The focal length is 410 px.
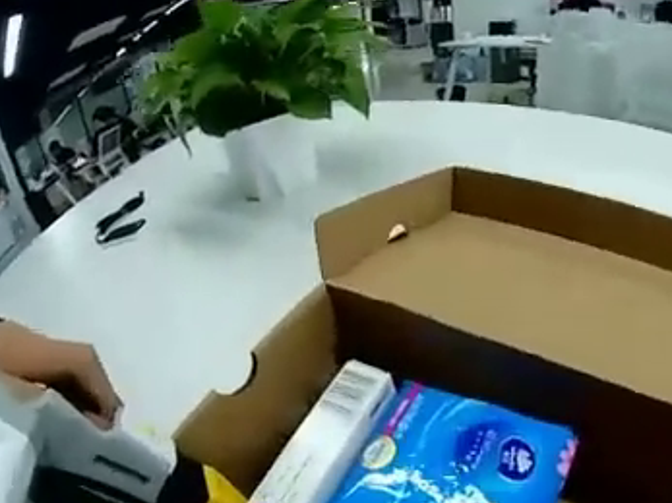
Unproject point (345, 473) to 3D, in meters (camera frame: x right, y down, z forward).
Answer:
(0.000, 0.103, 0.172)

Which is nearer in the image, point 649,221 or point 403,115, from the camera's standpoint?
point 649,221

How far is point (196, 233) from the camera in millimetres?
620

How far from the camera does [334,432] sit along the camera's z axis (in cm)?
18.2

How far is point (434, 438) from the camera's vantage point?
6.65 inches

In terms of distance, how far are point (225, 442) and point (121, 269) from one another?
0.53 m

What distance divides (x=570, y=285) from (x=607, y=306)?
0.095 ft

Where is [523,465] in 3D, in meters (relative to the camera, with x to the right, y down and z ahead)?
(0.078, 0.091, 0.142)

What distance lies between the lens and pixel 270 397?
21.9 centimetres

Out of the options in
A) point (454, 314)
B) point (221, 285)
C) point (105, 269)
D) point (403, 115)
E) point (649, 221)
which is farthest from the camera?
point (403, 115)

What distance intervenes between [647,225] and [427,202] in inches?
6.59

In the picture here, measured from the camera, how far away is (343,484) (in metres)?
0.17

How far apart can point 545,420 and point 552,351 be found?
0.127 ft

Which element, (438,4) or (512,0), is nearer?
(512,0)

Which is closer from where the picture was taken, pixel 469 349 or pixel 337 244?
pixel 469 349

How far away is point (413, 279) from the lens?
23.3cm

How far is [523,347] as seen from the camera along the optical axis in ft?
0.54

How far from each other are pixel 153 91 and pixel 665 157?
2.722ft

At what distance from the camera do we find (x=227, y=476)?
0.20 metres

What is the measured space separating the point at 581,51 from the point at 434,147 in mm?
524

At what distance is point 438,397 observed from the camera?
0.19 metres

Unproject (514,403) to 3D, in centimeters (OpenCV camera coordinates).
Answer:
(8.6, 7.3, 17.4)

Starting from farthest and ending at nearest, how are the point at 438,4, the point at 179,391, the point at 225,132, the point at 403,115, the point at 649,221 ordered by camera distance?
the point at 438,4, the point at 403,115, the point at 225,132, the point at 179,391, the point at 649,221
